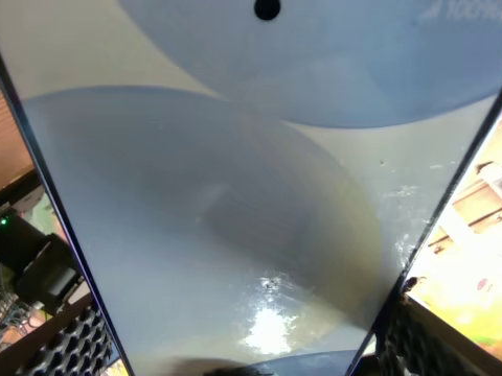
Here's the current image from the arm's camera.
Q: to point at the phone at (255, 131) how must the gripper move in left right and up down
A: right 0.2 inches, then up 2.1 inches
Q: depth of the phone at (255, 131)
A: around 2.5 inches
